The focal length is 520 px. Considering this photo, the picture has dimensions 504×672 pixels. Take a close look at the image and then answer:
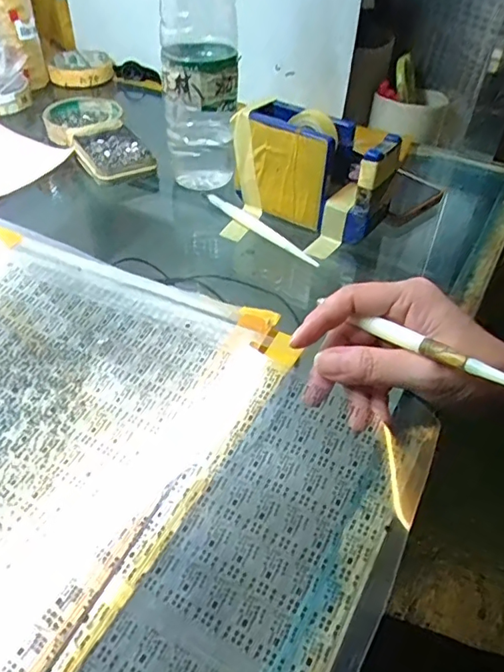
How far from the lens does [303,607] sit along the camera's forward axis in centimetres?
22.6

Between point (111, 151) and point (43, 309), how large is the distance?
0.26m

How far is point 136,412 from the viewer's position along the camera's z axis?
29.4cm

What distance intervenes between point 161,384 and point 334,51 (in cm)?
44.8

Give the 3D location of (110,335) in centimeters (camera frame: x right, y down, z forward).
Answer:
(-9.0, -0.1, 33.3)

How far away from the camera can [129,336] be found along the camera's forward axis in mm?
331

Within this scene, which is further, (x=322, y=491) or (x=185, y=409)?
(x=185, y=409)

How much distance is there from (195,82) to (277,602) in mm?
391

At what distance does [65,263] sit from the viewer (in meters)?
0.40

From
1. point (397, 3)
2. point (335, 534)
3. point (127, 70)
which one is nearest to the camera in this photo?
point (335, 534)

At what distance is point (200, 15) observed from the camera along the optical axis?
1.466 ft

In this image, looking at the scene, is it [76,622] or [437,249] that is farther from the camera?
[437,249]

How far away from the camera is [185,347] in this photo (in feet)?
1.05

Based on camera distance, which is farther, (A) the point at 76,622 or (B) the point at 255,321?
(B) the point at 255,321

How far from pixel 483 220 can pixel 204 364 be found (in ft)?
1.53

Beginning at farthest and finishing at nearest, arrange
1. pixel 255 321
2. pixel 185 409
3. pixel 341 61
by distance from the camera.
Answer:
pixel 341 61 → pixel 255 321 → pixel 185 409

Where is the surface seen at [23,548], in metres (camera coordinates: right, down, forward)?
(-0.106, 0.098, 0.243)

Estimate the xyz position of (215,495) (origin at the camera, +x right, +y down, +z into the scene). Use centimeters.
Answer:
(-1.8, 7.9, 26.0)

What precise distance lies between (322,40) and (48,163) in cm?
32.0

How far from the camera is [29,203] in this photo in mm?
785

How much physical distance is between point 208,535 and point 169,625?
0.135ft

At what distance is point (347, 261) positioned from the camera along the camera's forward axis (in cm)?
44.6

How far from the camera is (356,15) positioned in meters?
0.54
